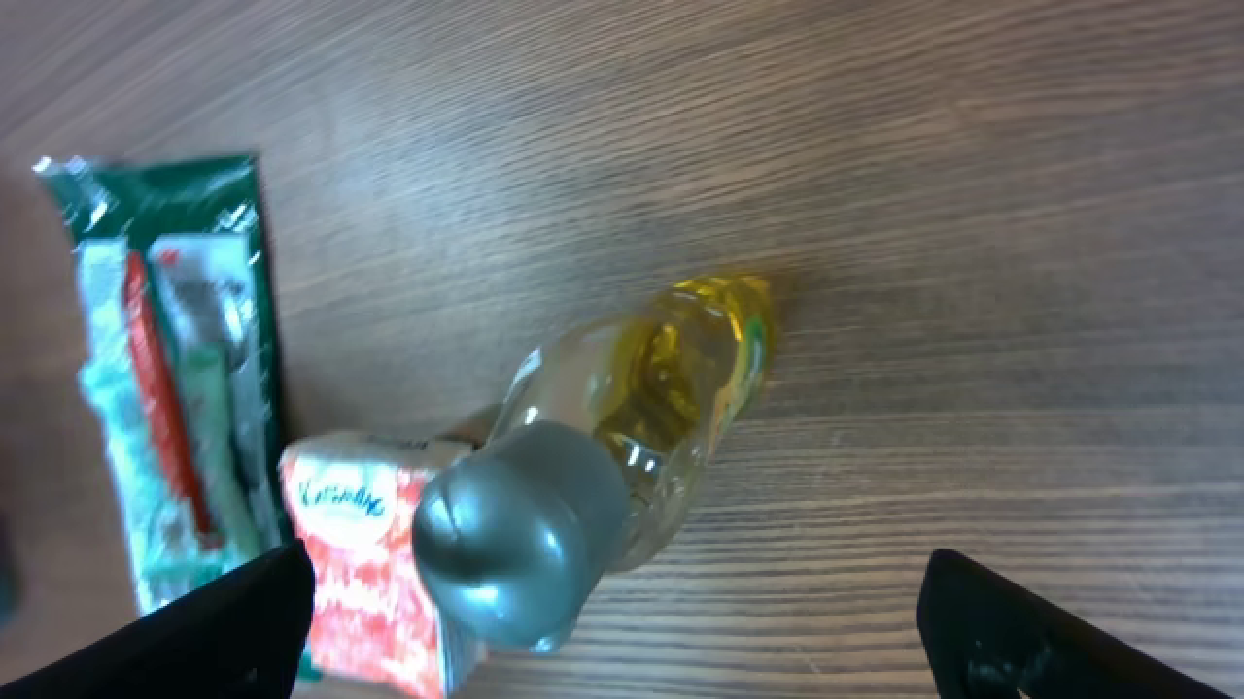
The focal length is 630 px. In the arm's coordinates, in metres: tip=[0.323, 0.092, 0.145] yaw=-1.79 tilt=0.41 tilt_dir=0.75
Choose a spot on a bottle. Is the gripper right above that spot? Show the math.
Bottle: pixel (554, 507)
Where the gripper would land: (627, 560)
Error right in the picture: about -0.009 m
Error up in the picture: about 0.011 m
Picture right, in the arm's axes = (cos(yaw), sin(yaw)) = (cos(-1.79), sin(-1.79)) = (-0.217, -0.976)
Picture up, in the arm's axes = (-sin(yaw), cos(yaw)) = (0.976, -0.217)
Move = error right * picture right + error up * picture up = -0.009 * (-0.217, -0.976) + 0.011 * (0.976, -0.217) = (0.013, 0.006) m
Target = tip + move = (0.323, 0.092) + (0.013, 0.006) = (0.336, 0.098) m
Length of the move = sqrt(0.013^2 + 0.006^2) = 0.014 m
Lined up (within 0.02 m)? 0.014 < 0.02, so yes
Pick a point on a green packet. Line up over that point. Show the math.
Green packet: pixel (170, 210)
Where the gripper would land: (627, 560)
Error right in the picture: about -0.303 m
Error up in the picture: about 0.058 m
Picture right, in the arm's axes = (cos(yaw), sin(yaw)) = (cos(-1.79), sin(-1.79)) = (-0.217, -0.976)
Picture up, in the arm's axes = (-sin(yaw), cos(yaw)) = (0.976, -0.217)
Move = error right * picture right + error up * picture up = -0.303 * (-0.217, -0.976) + 0.058 * (0.976, -0.217) = (0.122, 0.283) m
Target = tip + move = (0.323, 0.092) + (0.122, 0.283) = (0.445, 0.375) m
Length of the move = sqrt(0.122^2 + 0.283^2) = 0.308 m
Lined up before the move (within 0.02 m)? 0.308 >= 0.02, so no
